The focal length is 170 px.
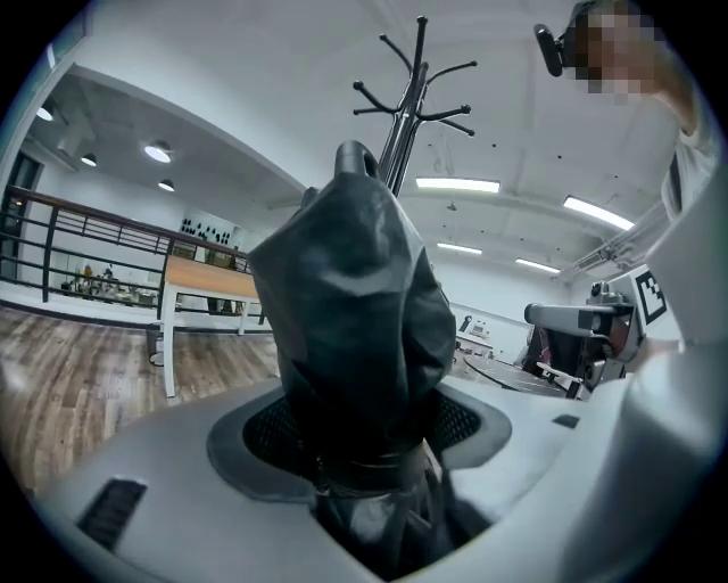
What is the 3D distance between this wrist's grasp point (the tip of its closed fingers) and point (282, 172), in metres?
2.594

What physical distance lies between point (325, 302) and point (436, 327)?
5.3 centimetres

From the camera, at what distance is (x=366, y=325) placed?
66 millimetres

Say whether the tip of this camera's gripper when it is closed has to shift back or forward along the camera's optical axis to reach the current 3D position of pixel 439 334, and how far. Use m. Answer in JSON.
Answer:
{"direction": "back", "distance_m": 0.030}

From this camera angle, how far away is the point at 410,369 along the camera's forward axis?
77 millimetres

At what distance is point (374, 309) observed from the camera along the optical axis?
6.5 centimetres

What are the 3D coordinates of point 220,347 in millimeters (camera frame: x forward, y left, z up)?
(1401, 1445, -573)

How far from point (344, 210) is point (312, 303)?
38mm

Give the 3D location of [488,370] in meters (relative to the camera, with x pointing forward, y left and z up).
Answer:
(0.929, -0.829, -0.524)

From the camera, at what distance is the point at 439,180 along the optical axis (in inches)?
87.18

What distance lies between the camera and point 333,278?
0.064m

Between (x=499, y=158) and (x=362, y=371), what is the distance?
372.6 centimetres

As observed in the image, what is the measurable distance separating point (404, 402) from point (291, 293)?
0.239 feet

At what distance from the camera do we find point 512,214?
9.606ft

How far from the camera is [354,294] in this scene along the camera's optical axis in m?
0.063

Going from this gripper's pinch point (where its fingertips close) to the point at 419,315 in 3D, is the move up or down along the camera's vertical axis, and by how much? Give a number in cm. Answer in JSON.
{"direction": "up", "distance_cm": 4.2}

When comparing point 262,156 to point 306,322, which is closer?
point 306,322

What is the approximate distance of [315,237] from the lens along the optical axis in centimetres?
6.4

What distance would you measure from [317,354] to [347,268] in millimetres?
37

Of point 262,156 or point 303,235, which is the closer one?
point 303,235

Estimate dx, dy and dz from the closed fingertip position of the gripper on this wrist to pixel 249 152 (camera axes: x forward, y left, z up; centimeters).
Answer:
(134.2, 132.2, 167.4)

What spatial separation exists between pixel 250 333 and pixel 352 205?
2.462m

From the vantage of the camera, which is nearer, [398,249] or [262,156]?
[398,249]

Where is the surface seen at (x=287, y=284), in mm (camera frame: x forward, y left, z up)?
(66, 31, 3)

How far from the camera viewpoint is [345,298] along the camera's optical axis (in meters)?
0.064
